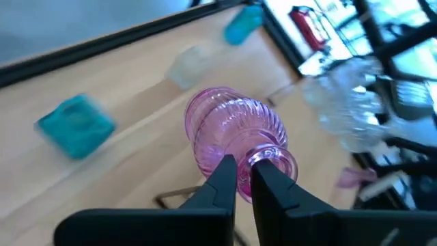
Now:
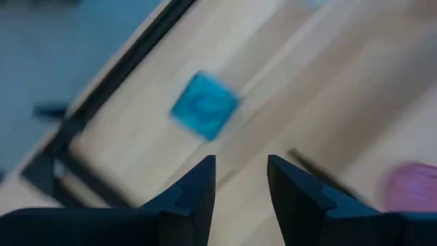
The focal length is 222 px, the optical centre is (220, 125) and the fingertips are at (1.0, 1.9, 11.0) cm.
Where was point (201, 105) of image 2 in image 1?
[73, 117]
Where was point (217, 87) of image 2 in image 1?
[92, 106]
